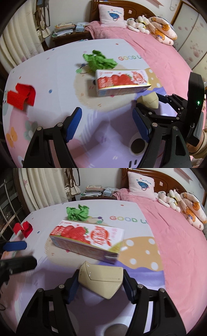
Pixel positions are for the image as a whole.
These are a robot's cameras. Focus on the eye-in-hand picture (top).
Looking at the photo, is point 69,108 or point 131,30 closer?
point 69,108

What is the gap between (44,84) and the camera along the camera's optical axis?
0.571 ft

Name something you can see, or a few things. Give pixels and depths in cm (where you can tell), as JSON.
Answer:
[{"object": "pink blanket", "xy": [155, 51], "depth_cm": 69.6}, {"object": "cream folded packet", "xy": [149, 100], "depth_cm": 16.2}, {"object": "pillow", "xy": [111, 17]}, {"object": "patterned bedsheet", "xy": [58, 64], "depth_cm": 21.4}, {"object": "strawberry milk carton", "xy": [121, 82], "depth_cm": 16.0}]

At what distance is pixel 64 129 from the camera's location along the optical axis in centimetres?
6.7

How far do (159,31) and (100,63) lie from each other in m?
1.612

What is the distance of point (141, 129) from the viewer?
0.260ft

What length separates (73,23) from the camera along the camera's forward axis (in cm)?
73.4

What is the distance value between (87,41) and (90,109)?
0.288m

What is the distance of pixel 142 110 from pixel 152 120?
38mm

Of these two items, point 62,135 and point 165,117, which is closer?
point 62,135

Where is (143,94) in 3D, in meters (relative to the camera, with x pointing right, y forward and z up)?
(0.103, 0.204, -0.018)

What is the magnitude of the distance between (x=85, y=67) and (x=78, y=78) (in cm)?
4.6

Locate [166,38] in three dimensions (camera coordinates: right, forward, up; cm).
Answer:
(114.7, 98.8, 95.4)

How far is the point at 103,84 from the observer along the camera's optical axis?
0.492 ft

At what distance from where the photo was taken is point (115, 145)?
0.429ft

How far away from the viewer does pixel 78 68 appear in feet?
0.709

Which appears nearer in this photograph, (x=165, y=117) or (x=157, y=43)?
(x=165, y=117)

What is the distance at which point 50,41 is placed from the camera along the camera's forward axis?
761 mm
